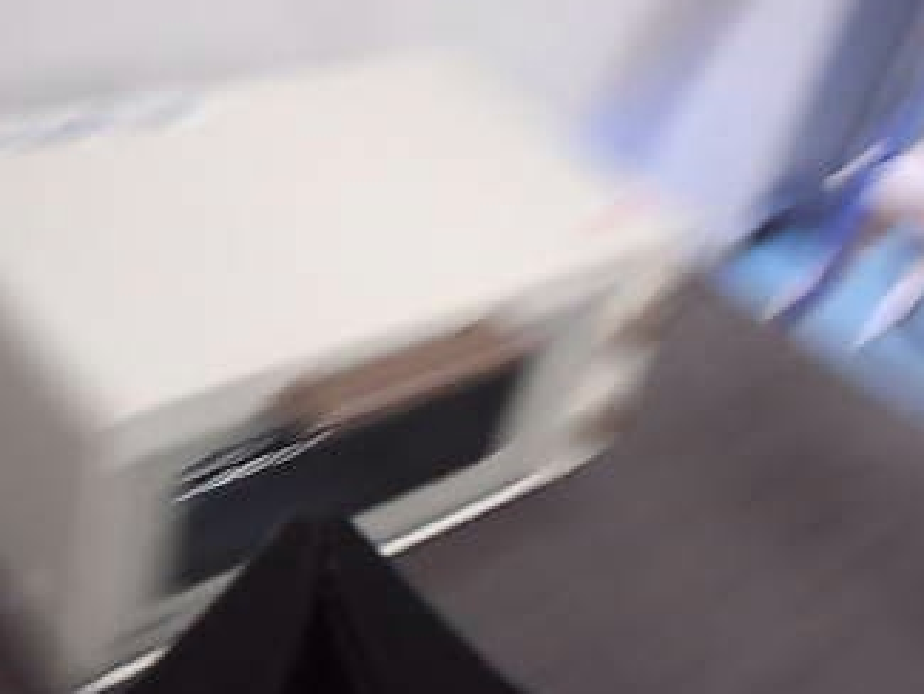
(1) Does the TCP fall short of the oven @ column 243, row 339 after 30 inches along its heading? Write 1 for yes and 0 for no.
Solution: 0
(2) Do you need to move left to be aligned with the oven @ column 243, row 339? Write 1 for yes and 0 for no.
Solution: 1
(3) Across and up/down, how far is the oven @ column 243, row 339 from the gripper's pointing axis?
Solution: left: 1.2 inches / down: 5.1 inches
